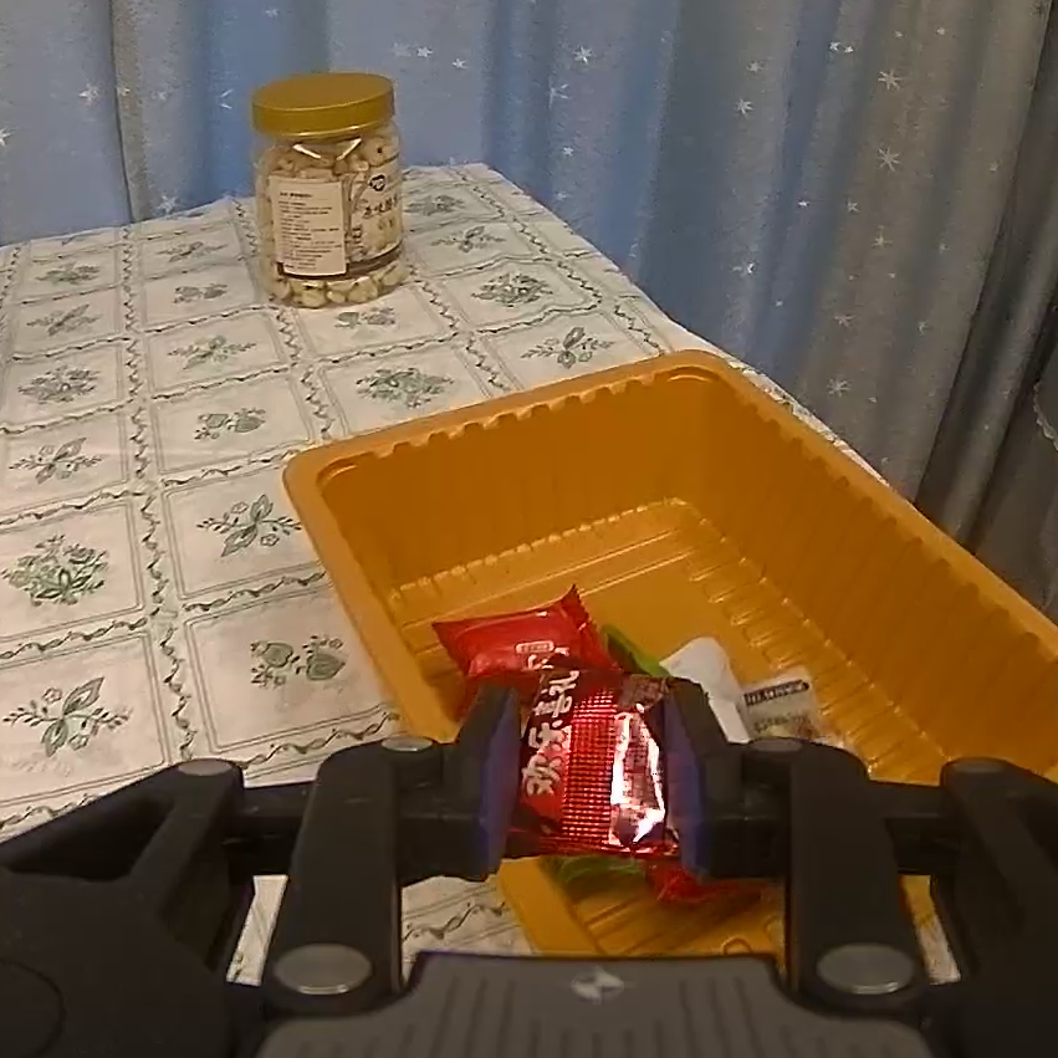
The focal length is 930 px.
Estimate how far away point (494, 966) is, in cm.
6.1
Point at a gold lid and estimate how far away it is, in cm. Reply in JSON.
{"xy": [311, 103], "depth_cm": 52.3}
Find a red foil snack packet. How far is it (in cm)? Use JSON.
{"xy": [511, 648], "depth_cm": 33.1}
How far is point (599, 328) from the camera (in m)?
0.577
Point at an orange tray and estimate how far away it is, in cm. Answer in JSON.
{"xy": [657, 485], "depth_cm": 44.9}
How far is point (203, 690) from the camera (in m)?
0.339
